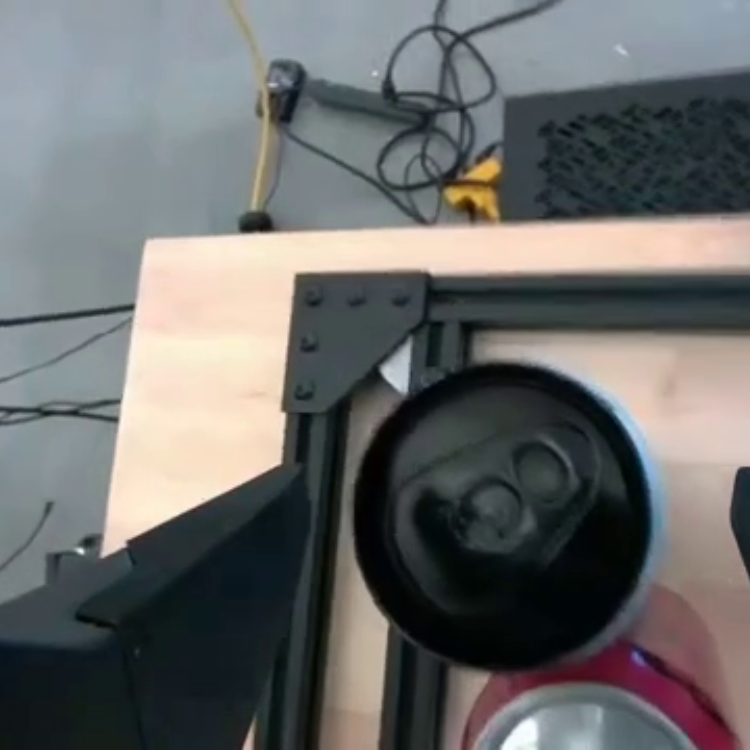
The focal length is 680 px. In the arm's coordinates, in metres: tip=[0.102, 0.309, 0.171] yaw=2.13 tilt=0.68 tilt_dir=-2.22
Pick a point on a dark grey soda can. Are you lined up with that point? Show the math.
Dark grey soda can: pixel (513, 517)
Going straight down, the gripper lands at: (533, 504)
Error right in the picture ≈ -0.004 m
Error up in the picture ≈ -0.002 m
Picture right, in the arm's axes = (cos(yaw), sin(yaw)) = (cos(2.13), sin(2.13)) = (-0.531, 0.848)
Picture up, in the arm's axes = (-sin(yaw), cos(yaw)) = (-0.848, -0.531)
Move = error right × picture right + error up × picture up = -0.004 × (-0.531, 0.848) + (-0.002) × (-0.848, -0.531) = (0.004, -0.002) m
Target = tip + move = (0.102, 0.309) + (0.004, -0.002) = (0.106, 0.307) m
Length of the move = √(0.004² + (-0.002)²) = 0.004 m
Lined up (within 0.02 m)? 0.004 < 0.02, so yes
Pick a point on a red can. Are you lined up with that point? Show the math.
Red can: pixel (590, 715)
Going straight down, the gripper lands at: (533, 504)
Error right in the picture ≈ 0.004 m
Error up in the picture ≈ -0.040 m
Picture right, in the arm's axes = (cos(yaw), sin(yaw)) = (cos(2.13), sin(2.13)) = (-0.531, 0.848)
Picture up, in the arm's axes = (-sin(yaw), cos(yaw)) = (-0.848, -0.531)
Move = error right × picture right + error up × picture up = 0.004 × (-0.531, 0.848) + (-0.040) × (-0.848, -0.531) = (0.032, 0.025) m
Target = tip + move = (0.102, 0.309) + (0.032, 0.025) = (0.134, 0.334) m
Length of the move = √(0.032² + 0.025²) = 0.041 m
Lined up (within 0.02 m)? 0.041 ≥ 0.02, so no
